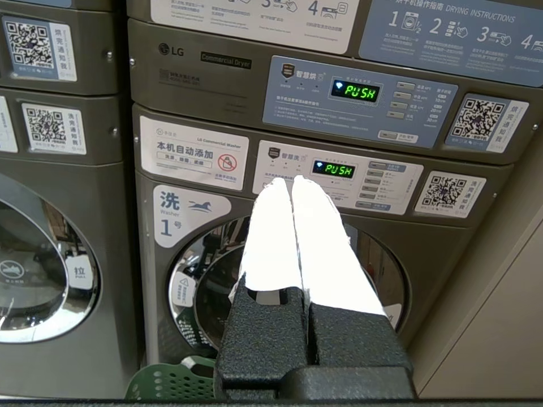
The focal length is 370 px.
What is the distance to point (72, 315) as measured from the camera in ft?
2.943

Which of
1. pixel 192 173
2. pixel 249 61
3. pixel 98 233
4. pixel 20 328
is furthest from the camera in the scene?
pixel 20 328

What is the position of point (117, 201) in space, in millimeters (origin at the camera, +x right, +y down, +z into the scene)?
(-316, -4, 746)

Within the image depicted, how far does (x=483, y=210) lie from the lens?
694mm

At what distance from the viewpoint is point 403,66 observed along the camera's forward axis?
537 millimetres

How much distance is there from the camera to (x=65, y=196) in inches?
28.15

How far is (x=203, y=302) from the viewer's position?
0.835 m

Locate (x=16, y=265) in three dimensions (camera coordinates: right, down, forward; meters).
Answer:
(-0.584, 0.143, 0.819)

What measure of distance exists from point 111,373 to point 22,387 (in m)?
0.284

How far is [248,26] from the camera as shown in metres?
0.514

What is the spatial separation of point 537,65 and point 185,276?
72.0cm

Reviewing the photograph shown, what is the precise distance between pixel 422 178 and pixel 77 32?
0.607 metres

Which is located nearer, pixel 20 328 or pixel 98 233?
pixel 98 233

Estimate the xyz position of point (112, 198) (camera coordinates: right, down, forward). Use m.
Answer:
(-0.323, -0.010, 0.734)

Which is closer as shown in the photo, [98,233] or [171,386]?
[98,233]

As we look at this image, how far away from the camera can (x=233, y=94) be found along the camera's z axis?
1.867ft

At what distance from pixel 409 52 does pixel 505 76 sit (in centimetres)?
15.2

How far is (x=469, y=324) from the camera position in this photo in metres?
0.856

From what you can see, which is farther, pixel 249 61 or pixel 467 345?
pixel 467 345

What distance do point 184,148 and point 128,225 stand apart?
10.75 inches

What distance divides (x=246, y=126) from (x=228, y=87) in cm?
6.9

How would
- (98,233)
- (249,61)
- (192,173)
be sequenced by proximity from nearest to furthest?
(249,61) < (192,173) < (98,233)

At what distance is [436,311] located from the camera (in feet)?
2.983
